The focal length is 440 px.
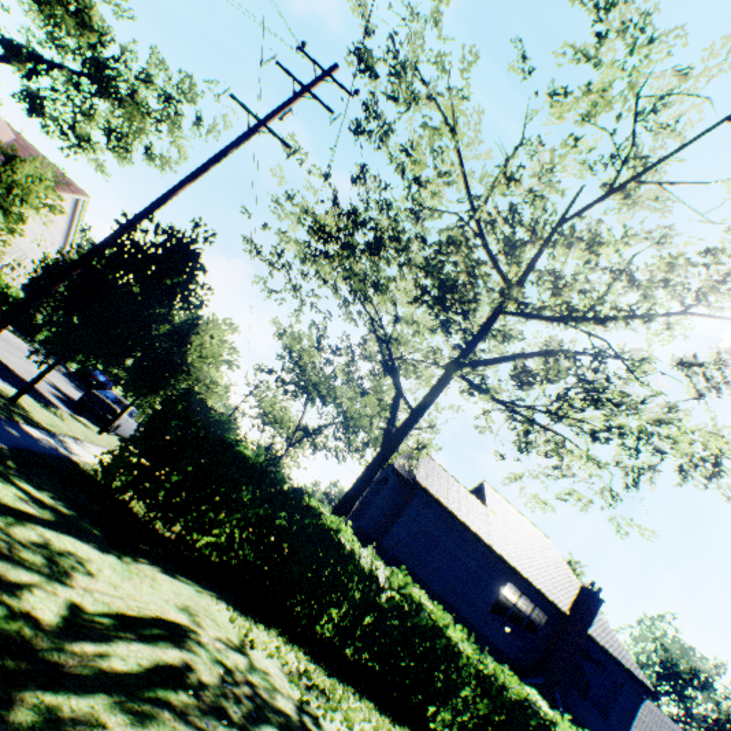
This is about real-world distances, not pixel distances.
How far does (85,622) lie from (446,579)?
19.5 metres

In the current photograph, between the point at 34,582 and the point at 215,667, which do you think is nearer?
the point at 34,582

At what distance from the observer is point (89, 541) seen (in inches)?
264

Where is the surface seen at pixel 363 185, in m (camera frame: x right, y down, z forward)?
(-0.08, -4.88, 12.19)

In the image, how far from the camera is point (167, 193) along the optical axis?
397 inches

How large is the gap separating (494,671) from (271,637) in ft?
21.4

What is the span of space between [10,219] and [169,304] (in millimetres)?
11886

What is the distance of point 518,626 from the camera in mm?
31820

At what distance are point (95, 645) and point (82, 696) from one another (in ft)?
3.18

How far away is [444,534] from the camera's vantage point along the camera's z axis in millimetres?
21525

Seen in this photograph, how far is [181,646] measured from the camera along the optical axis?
4.84 meters

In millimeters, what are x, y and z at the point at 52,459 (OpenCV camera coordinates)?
(-6721, 2021, 8969)

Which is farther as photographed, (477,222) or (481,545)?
(481,545)

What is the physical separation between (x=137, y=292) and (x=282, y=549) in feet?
25.6

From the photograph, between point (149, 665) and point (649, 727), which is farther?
point (649, 727)

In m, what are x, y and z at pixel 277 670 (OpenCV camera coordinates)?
(-1.36, 4.67, 6.44)

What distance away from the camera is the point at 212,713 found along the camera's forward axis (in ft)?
13.0

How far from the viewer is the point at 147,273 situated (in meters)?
11.3

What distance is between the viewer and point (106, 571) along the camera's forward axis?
20.0ft

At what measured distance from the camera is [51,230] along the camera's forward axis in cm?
4098

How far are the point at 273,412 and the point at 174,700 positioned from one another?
59934 mm

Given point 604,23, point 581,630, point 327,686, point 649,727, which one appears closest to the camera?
point 327,686

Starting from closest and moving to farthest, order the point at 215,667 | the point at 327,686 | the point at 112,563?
the point at 215,667, the point at 112,563, the point at 327,686
